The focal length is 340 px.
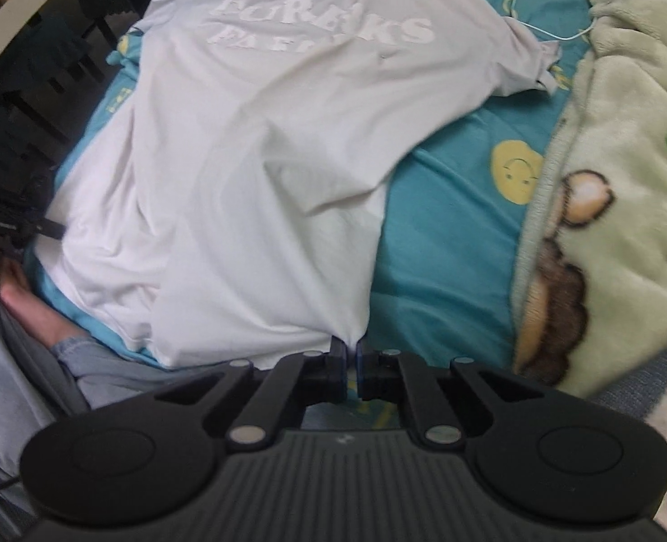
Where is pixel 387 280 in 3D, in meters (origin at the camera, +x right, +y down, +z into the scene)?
(0.043, 0.007, 0.264)

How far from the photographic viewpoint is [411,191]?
28.5 centimetres

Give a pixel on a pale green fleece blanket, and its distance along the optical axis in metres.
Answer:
[612,214], 0.150 metres

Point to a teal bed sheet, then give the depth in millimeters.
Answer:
(440, 232), 278 millimeters

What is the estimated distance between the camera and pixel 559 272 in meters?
0.172

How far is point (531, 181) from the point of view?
0.974ft

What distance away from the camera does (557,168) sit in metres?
0.225

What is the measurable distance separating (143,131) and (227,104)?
0.326ft

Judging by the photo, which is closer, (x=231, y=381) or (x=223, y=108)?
(x=231, y=381)

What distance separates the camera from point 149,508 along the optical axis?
1.44 inches

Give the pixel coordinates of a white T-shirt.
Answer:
[251,169]

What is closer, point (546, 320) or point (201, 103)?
point (546, 320)

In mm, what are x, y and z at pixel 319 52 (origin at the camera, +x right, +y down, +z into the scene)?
(-18, -238, 311)

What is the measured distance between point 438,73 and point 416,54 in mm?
35

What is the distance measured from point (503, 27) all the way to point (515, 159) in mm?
201

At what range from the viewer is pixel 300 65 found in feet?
1.017

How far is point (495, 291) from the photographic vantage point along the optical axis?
0.869 feet

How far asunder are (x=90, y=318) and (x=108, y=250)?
0.252 ft

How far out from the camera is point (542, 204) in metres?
0.232

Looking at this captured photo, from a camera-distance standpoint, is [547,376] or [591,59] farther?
[591,59]

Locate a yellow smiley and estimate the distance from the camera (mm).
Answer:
(517, 171), 302 mm
